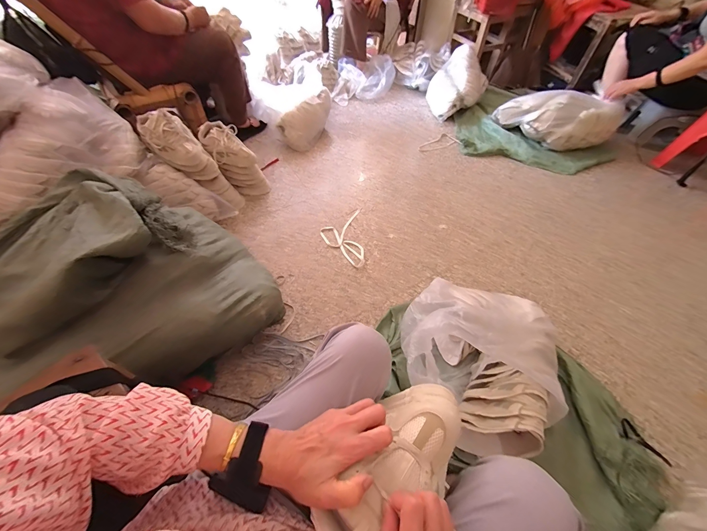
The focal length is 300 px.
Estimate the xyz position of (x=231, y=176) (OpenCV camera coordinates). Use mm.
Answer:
(-517, -378, 1271)

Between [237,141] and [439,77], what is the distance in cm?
135.5

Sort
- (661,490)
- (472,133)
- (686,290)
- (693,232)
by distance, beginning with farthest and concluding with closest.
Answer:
(472,133), (693,232), (686,290), (661,490)

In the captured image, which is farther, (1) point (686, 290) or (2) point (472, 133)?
(2) point (472, 133)

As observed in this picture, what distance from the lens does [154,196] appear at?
2.605 feet

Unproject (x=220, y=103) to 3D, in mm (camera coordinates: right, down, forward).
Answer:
(-725, -879, 1629)

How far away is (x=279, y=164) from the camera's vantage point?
4.913 ft

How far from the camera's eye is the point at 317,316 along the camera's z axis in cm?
102.5

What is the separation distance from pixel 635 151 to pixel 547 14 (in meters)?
0.955

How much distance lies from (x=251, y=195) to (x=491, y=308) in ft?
3.548

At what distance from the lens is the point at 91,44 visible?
3.429 feet

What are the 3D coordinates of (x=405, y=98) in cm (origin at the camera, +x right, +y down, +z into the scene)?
(33.8, -109.1, 195.9)

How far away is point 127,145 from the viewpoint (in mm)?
956

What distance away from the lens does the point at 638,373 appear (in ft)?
3.128

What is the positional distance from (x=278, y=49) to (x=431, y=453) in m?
2.207

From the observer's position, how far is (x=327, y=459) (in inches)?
12.92

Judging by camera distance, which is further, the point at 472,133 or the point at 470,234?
the point at 472,133

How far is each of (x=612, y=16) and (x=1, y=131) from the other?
8.425ft

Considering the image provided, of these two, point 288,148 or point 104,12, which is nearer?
point 104,12

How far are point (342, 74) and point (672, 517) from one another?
230.7 cm

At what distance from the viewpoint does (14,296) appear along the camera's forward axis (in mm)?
588

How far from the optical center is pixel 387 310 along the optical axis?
3.433ft

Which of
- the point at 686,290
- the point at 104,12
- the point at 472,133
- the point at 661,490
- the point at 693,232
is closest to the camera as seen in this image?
the point at 661,490
